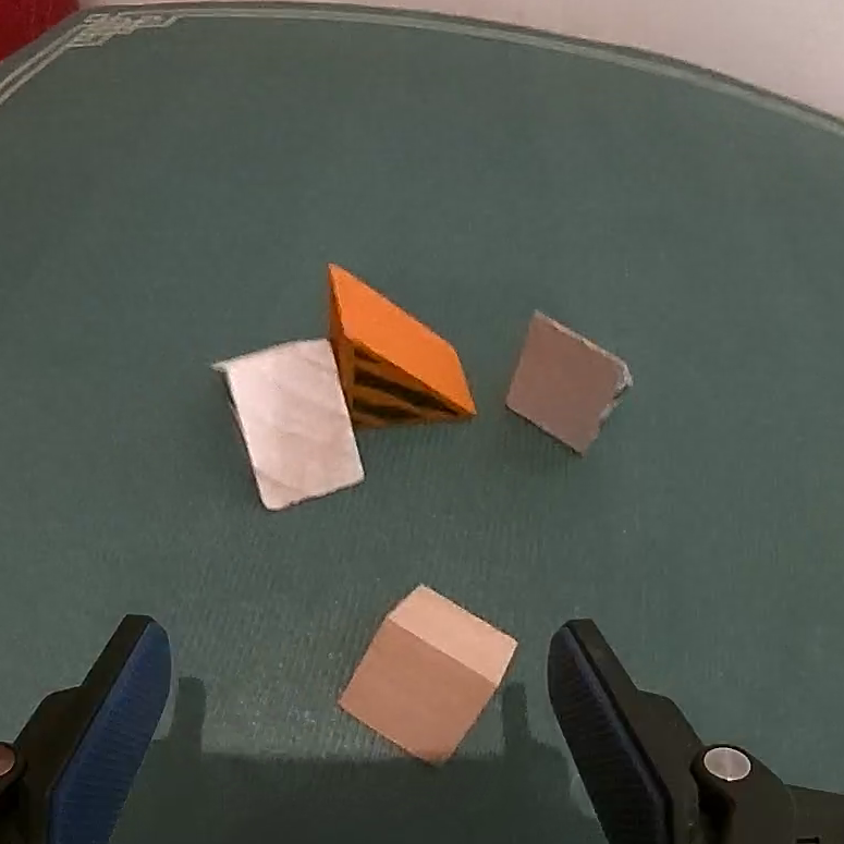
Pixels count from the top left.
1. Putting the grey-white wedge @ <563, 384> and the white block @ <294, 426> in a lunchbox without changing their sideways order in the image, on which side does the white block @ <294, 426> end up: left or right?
Left.
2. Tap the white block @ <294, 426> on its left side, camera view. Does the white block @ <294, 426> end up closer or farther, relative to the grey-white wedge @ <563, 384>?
Closer.
